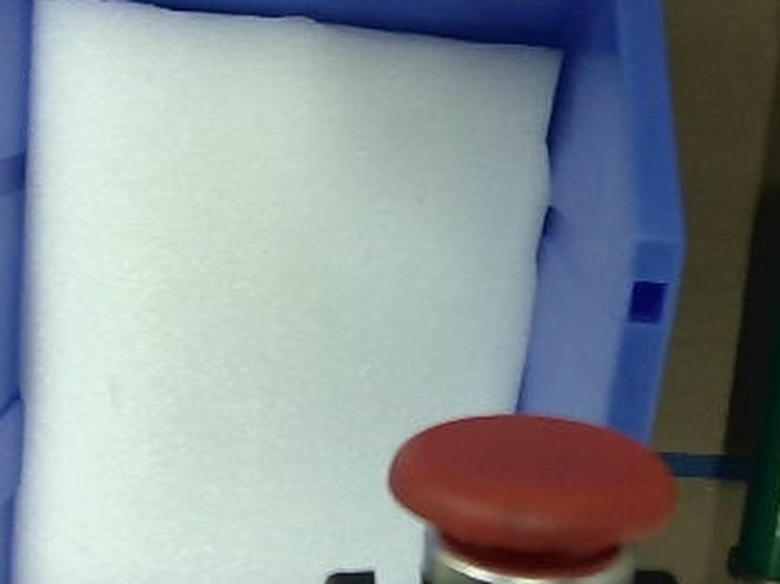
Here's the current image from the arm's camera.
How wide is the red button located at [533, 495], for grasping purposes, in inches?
The red button located at [533, 495]: about 1.6 inches.
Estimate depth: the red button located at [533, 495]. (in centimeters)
14.2 centimeters, roughly.
